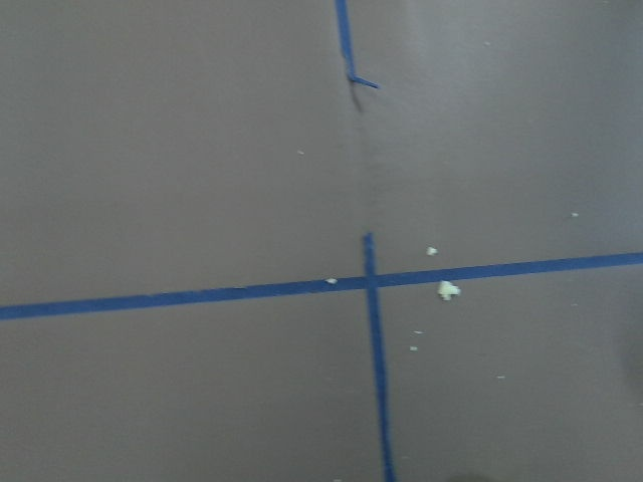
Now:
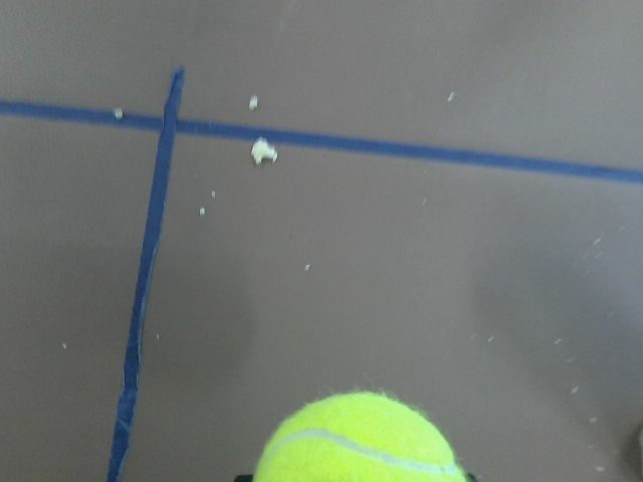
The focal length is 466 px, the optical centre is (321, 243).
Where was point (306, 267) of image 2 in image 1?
[501, 378]
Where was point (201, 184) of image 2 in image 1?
[406, 325]
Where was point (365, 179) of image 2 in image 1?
[530, 293]
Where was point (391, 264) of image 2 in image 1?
[566, 362]
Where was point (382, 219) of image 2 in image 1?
[551, 325]
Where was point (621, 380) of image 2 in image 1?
out of view
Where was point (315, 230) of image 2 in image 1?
[503, 346]
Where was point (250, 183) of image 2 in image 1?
[444, 316]
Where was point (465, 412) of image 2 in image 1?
out of view
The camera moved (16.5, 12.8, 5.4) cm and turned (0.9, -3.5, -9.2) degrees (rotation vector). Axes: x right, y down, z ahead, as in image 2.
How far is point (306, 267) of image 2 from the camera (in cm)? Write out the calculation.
Match in image 1: (501, 378)
Lens distortion: small
With the camera's turn undone = (501, 378) rotated by (-0.9, 3.5, 9.2) degrees = (510, 420)
Disparity in x = 510 - 306 = 204 px
Pixels from centre = 510 - 321 = 189 px
Depth = (focal length * move right - pixels from centre * move ahead) / disparity = (466 * 16.5 - 189 * 5.4) / 204 = (7689 - 1020.6) / 204 = 6668.4 / 204 = 32.7 cm
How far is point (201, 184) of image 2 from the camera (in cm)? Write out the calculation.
Match in image 1: (406, 325)
Lens distortion: small
With the camera's turn undone = (406, 325) rotated by (-0.9, 3.5, 9.2) degrees = (421, 349)
Disparity in x = 421 - 201 = 220 px
Pixels from centre = 421 - 321 = 100 px
Depth = (focal length * move right - pixels from centre * move ahead) / disparity = (466 * 16.5 - 100 * 5.4) / 220 = (7689 - 540) / 220 = 7149 / 220 = 32.5 cm
